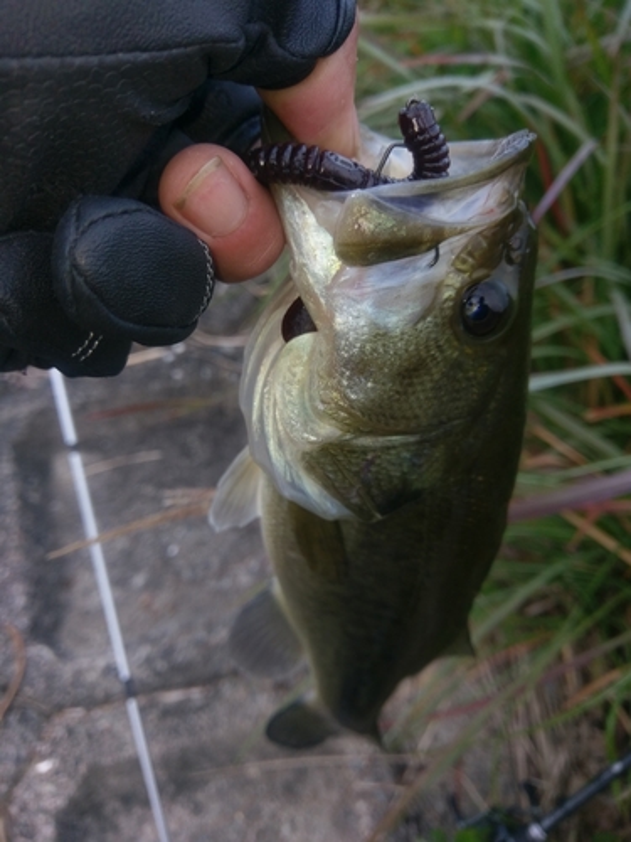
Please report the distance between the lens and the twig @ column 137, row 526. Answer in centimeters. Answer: 37.3 cm
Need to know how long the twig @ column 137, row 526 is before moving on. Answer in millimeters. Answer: 59 mm
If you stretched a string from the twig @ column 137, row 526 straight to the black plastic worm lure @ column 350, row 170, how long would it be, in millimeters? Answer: 192 mm
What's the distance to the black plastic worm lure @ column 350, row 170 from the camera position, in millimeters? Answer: 211 mm
